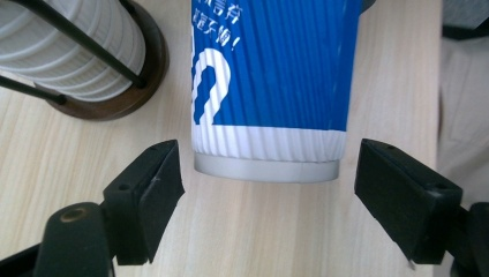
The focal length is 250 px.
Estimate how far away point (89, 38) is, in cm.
12.7
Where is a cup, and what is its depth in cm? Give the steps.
Position in the image: (268, 87)
Edge pixels: (193, 91), (350, 91)
Size in the image = 350 − 193 = 157 px
Physical size ≈ 5.2 cm
Depth = focal length × physical size ÷ size in the image = 250 × 5.2 ÷ 157 = 8.3 cm
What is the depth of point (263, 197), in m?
0.197
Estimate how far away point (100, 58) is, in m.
0.142
